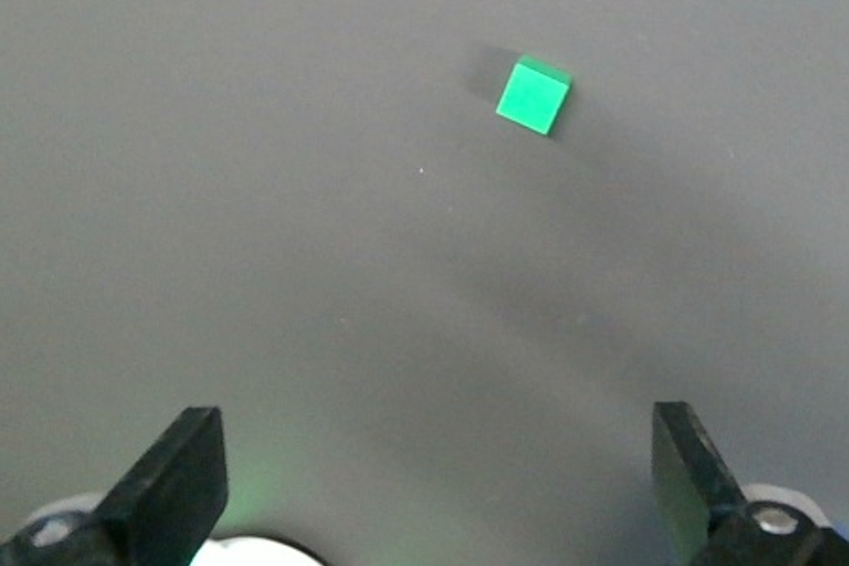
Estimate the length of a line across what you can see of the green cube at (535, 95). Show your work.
Physical size ~ 3.7 cm
Edges: (507, 83), (561, 106)
Apparent size = sqrt((561 - 507)**2 + (106 - 83)**2) = 59 px
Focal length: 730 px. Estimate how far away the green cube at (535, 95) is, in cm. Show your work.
Distance from the camera = focal length * physical size / apparent size = 730 * 3.7 / 59 = 45.8 cm
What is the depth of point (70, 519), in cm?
10.9
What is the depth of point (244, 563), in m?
0.649
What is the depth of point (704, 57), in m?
0.470
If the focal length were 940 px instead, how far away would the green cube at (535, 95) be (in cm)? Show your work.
Distance from the camera = focal length * physical size / apparent size = 940 * 3.7 / 59 = 58.9 cm
